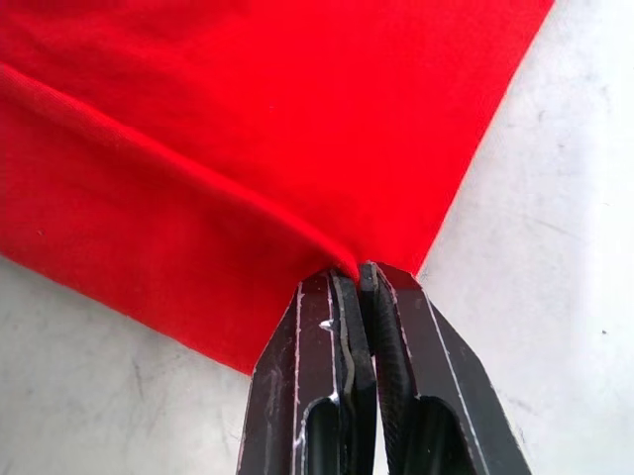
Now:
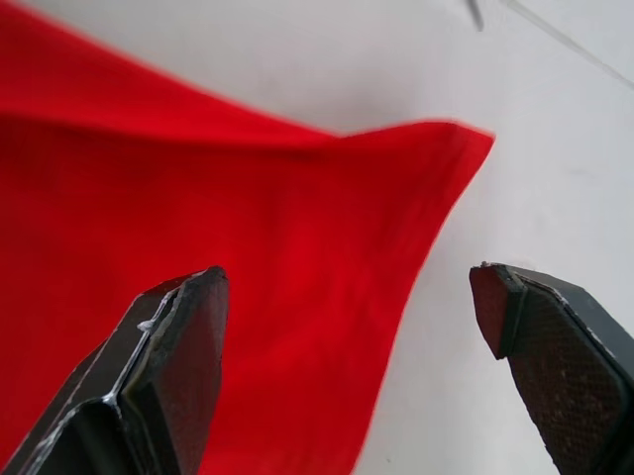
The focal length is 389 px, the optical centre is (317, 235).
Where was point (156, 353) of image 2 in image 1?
on the gripper
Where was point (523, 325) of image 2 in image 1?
on the gripper
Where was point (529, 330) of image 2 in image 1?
on the gripper
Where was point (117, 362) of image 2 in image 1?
on the gripper
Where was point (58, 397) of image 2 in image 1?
on the gripper
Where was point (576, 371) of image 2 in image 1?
on the gripper
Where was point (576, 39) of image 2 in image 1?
out of view
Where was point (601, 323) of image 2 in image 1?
on the gripper
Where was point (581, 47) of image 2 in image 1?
out of view
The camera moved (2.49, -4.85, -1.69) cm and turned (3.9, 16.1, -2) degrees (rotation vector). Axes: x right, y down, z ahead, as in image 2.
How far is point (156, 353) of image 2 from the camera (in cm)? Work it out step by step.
Same point in image 1: it moves with the camera, so can't triangulate
Estimated depth ≈ 6.0 cm
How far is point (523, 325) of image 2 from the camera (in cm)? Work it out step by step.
Same point in image 1: it moves with the camera, so can't triangulate
Estimated depth ≈ 7.9 cm
